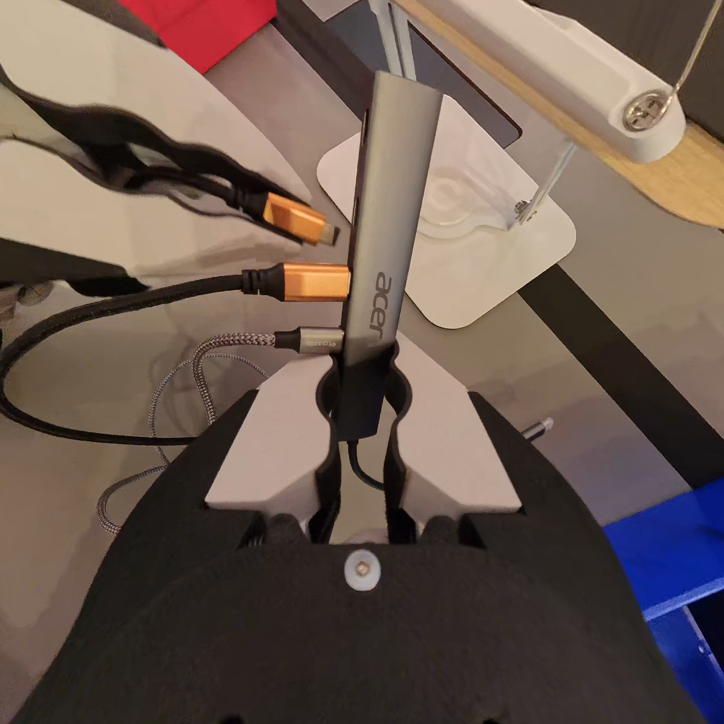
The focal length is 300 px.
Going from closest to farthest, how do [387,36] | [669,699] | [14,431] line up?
[669,699] < [387,36] < [14,431]

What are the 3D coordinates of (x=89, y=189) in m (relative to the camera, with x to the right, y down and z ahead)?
(-0.079, -0.050, 0.088)

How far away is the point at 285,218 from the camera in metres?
0.105

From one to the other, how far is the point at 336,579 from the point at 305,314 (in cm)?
25.2

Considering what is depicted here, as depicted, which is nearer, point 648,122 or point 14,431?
point 648,122

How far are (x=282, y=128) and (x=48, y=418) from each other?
0.363 m

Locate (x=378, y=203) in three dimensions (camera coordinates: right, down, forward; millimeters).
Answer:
(5, -48, 92)

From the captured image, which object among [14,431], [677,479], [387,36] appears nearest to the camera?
[387,36]

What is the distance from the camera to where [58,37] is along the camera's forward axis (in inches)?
3.20

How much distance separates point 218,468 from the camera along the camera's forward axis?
7.0 cm

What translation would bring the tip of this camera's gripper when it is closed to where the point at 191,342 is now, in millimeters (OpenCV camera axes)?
(-159, -3, 130)

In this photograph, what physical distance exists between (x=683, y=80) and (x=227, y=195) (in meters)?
0.150

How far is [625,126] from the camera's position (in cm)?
10.6

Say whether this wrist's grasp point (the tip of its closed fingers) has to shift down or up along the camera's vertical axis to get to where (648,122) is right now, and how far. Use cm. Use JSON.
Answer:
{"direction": "up", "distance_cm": 6.8}

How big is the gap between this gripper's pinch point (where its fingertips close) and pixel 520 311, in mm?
191

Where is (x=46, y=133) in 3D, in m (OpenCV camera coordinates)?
(-0.102, -0.074, 0.098)

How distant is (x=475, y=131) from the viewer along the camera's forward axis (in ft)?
1.011

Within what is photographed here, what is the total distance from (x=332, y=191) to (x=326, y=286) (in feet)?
0.814

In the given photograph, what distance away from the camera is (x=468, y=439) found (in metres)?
0.079

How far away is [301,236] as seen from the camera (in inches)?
4.32

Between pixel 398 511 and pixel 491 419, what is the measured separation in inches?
7.34

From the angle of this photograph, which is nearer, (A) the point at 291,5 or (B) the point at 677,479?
(B) the point at 677,479

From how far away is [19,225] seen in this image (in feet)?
0.279

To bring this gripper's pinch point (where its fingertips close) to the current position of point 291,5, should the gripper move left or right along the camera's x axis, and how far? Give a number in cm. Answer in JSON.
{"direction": "left", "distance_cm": 8.2}

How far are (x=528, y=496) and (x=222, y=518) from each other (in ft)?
0.209

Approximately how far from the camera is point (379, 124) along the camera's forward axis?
0.268 ft
